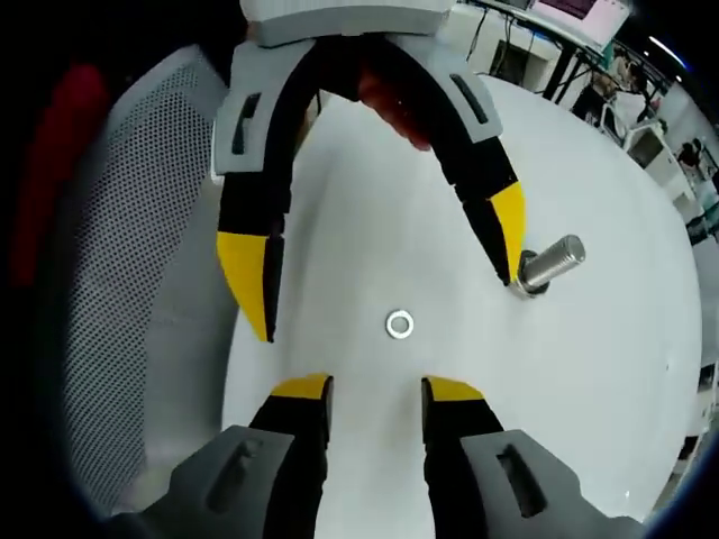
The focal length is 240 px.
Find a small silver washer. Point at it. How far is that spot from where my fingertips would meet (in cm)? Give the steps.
Where the fingertips would meet: at (375, 383), depth ≈ 12.5 cm
Small silver washer: at (396, 314), depth ≈ 15.7 cm
Ahead = object depth - fingertip depth = 15.7 - 12.5 = 3.2 cm
Right of the fingertips ≈ 1.4 cm
Down from the fingertips ≈ -3.5 cm
Straight-line distance = √(ahead² + right² + down²) = √(3.2² + 1.4² + (-3.5)²) = 4.9 cm
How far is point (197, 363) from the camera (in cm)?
16.5
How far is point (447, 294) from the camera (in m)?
0.160
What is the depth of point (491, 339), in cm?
14.9
